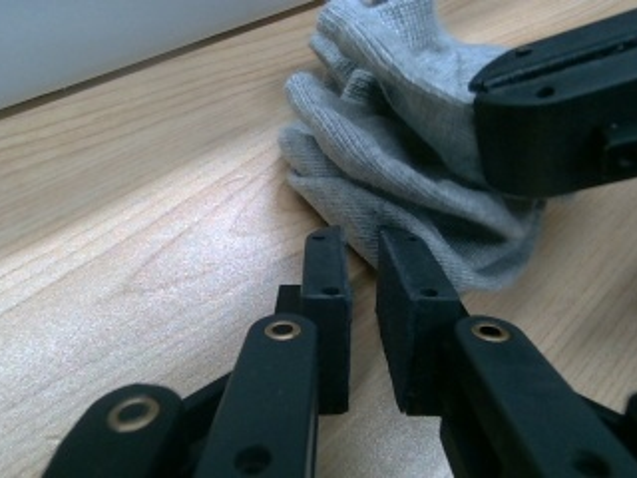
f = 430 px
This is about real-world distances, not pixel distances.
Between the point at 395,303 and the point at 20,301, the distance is 3.3 inches.
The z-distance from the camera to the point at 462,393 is 2.6 inches.
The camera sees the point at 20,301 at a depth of 3.9 inches.
